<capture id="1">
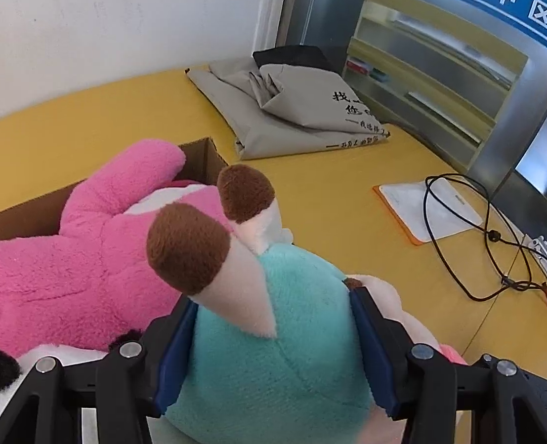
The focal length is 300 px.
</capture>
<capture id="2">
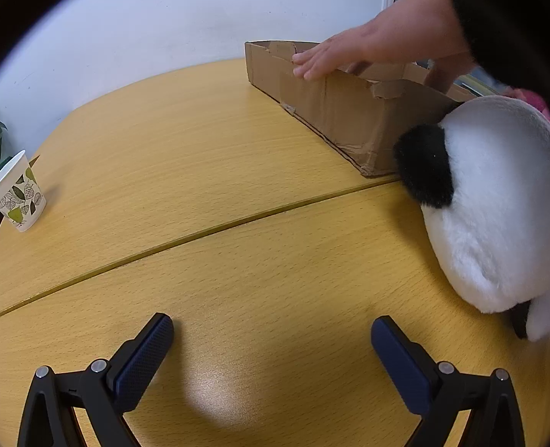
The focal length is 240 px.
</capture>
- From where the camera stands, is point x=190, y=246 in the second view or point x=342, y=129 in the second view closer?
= point x=190, y=246 in the second view
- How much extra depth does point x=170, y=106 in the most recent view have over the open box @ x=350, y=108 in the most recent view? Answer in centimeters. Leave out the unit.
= 14.8
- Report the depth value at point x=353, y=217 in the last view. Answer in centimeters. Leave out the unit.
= 15.7
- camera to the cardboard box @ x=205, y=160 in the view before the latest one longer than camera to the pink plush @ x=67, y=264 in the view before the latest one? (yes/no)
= yes
